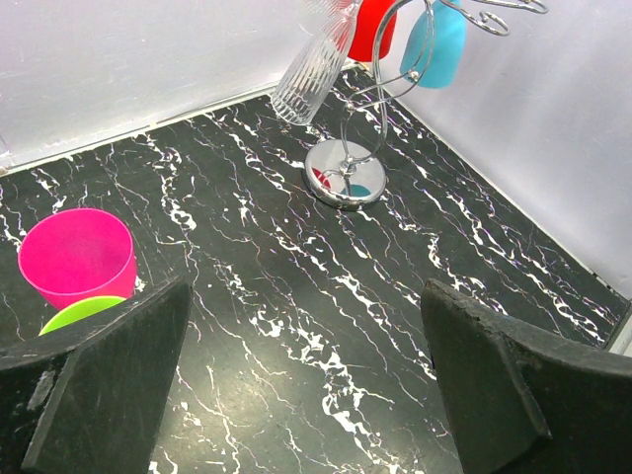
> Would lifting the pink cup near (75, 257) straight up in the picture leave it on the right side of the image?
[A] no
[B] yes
A
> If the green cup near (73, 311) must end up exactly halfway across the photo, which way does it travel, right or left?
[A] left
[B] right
B
